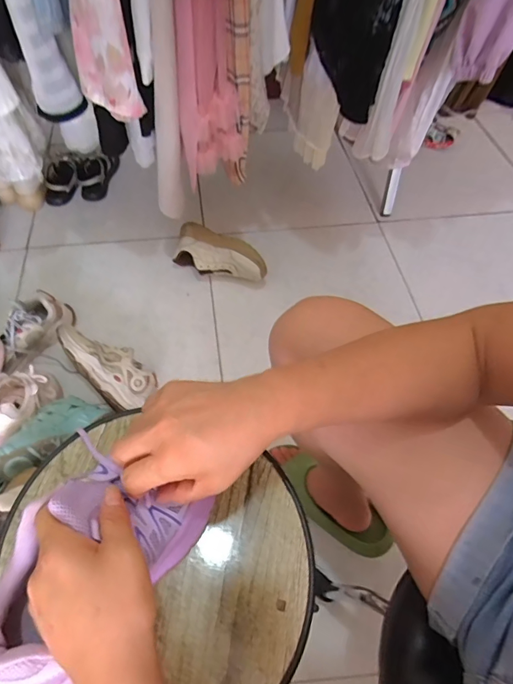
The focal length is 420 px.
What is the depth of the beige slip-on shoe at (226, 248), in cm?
105.6
